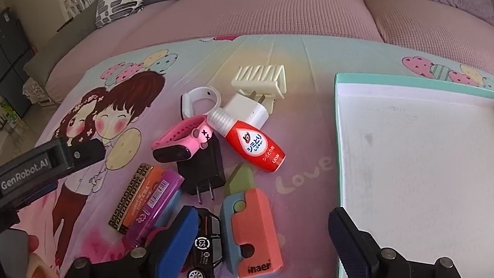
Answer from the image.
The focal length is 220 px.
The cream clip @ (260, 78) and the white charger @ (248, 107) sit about 1.2 in from each other.
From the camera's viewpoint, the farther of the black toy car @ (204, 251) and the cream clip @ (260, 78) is the cream clip.
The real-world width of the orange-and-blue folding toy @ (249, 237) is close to 1.6 in.
